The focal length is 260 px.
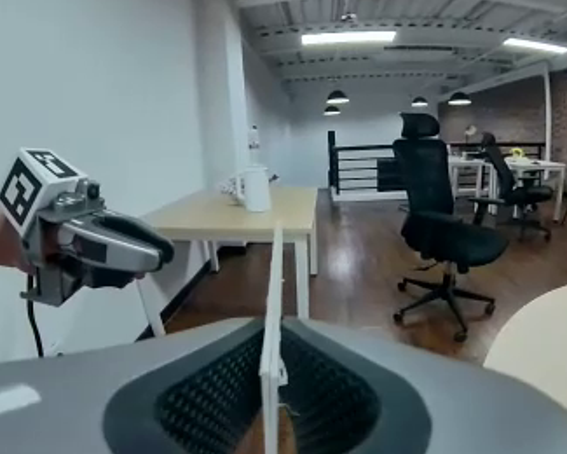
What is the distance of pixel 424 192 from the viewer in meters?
1.488

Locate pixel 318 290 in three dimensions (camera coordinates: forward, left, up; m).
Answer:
(1.980, -0.261, -0.480)

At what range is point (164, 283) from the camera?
165.8cm

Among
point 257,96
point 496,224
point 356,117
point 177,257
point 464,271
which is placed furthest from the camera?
point 356,117

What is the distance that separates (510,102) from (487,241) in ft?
17.753

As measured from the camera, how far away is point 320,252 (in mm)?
2619

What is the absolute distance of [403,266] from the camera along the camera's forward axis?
2203 mm

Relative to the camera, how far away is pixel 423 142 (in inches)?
58.54

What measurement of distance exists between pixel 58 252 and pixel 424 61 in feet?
20.321

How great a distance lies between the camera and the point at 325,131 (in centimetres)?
541.7

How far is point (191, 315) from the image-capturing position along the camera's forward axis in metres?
1.730

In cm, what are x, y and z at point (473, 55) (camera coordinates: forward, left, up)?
(377.9, -369.0, 315.0)

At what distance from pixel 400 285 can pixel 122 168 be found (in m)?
1.943

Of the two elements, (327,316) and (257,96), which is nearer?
(327,316)

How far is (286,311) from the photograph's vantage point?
69.47 inches

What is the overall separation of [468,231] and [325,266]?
3.971ft

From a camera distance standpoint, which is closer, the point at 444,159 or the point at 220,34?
the point at 444,159

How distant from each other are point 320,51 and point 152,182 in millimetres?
4384

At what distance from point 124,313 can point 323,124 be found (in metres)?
5.182

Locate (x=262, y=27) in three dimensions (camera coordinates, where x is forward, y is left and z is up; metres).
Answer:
(3.375, 0.312, 3.058)

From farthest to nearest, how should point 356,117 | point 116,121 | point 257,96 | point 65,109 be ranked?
point 356,117
point 257,96
point 116,121
point 65,109

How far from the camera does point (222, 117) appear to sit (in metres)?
2.188

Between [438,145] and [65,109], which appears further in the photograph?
[438,145]
